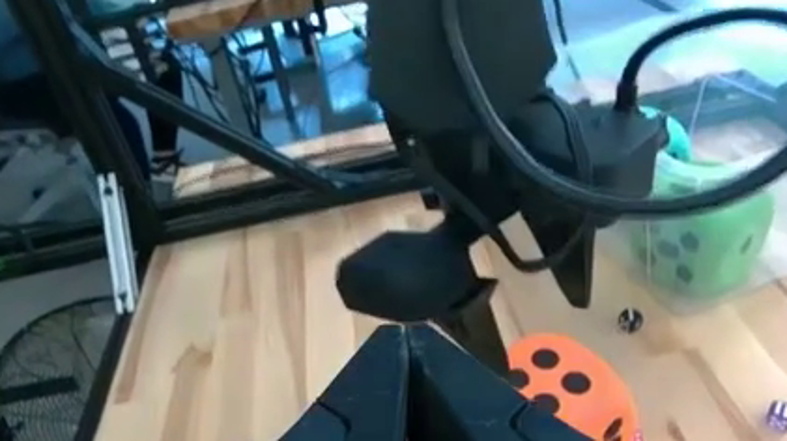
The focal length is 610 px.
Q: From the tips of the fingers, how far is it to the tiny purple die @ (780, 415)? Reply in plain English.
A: The tiny purple die @ (780, 415) lies roughly 40.0 cm from the fingertips.
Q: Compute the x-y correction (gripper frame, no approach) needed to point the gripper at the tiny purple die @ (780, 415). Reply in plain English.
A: In the gripper's own frame, pointing the fingers straight at the tiny purple die @ (780, 415) calls for a shift of 26.6 cm to the right and 18.3 cm down.
